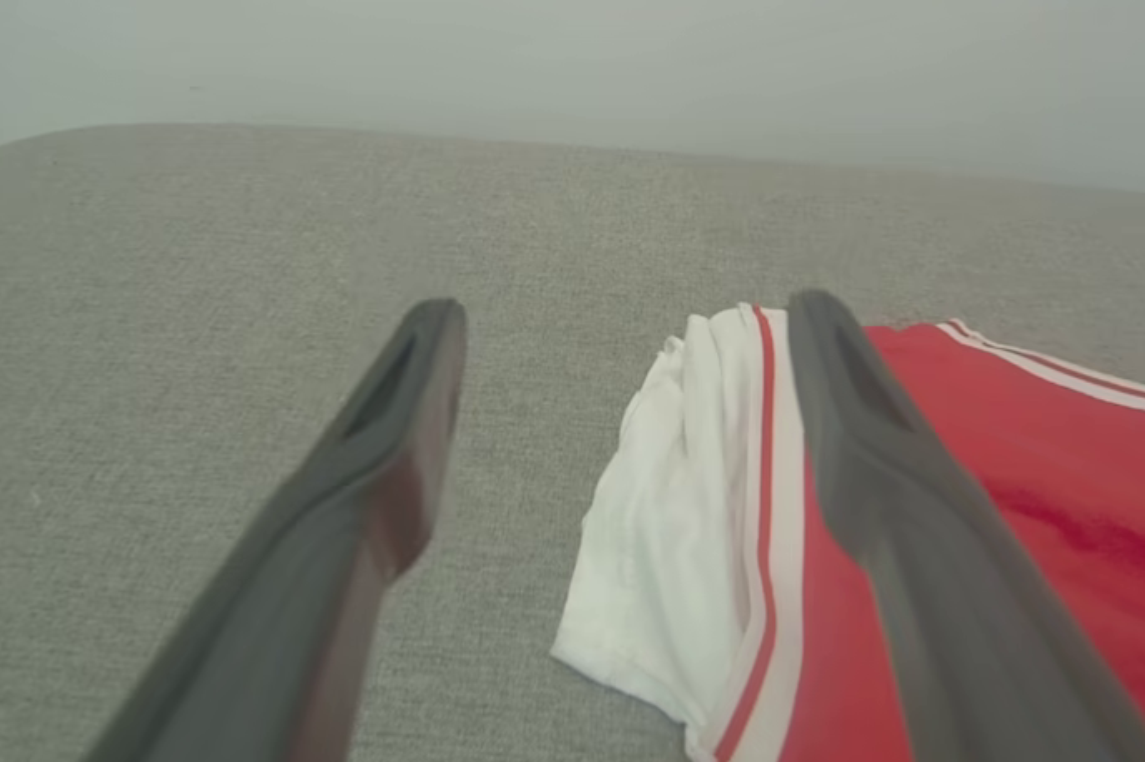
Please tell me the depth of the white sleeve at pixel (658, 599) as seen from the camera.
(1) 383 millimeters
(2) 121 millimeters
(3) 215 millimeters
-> 3
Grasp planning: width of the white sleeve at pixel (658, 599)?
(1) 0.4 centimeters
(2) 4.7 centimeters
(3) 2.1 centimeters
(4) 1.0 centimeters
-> 2
